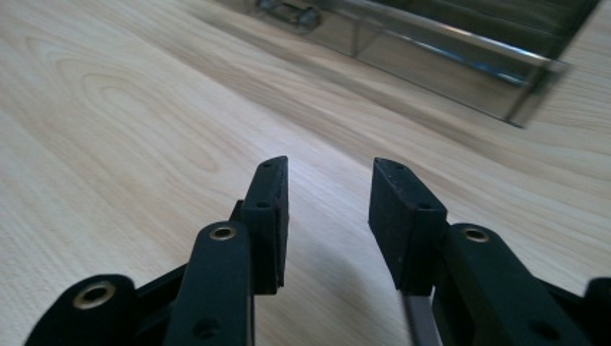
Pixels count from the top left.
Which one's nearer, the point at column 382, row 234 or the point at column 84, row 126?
Closer: the point at column 382, row 234
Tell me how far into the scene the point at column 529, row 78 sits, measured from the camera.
It's roughly 7.3 in from the lens.
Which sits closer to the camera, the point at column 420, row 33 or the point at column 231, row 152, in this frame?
The nearer one is the point at column 231, row 152.
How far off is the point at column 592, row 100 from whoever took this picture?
Close to 6.9 in.
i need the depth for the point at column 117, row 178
Maybe 6.1 in.
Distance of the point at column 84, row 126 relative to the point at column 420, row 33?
Roughly 8.6 in.
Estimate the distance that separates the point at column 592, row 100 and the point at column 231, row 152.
Roughly 7.9 in in a straight line.
